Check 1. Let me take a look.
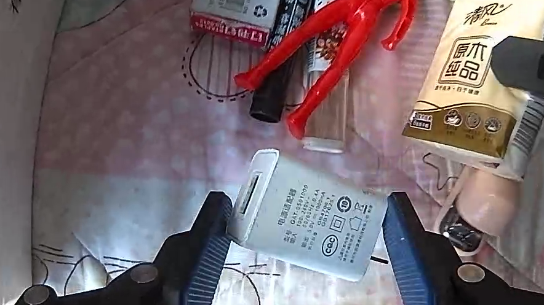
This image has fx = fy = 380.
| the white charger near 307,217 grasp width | 2.9 cm |
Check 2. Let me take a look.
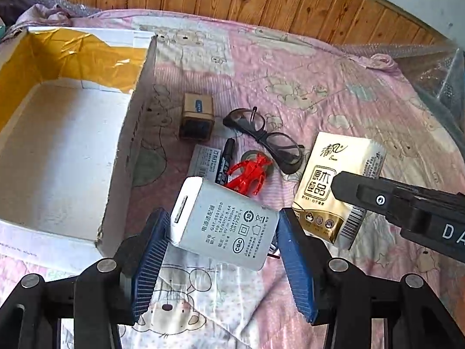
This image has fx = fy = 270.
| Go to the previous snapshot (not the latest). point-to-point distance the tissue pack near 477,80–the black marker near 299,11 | 8.4 cm |
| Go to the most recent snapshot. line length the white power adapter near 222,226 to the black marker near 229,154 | 28.2 cm |
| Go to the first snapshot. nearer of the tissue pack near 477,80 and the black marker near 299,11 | the tissue pack |
